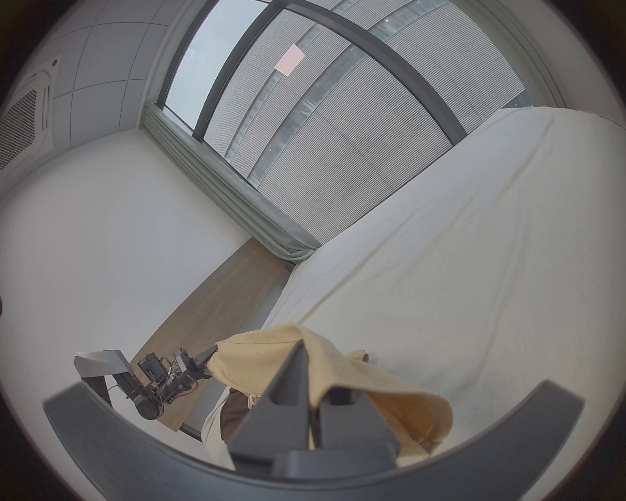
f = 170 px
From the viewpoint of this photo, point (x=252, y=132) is 1.1 meters away.
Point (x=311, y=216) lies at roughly 1.4 meters from the camera.
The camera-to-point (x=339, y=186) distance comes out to 1.2 meters.
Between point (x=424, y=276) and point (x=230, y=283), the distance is 1.1 meters.
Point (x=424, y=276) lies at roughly 0.4 meters from the camera.
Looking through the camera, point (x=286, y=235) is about 1.4 meters away.
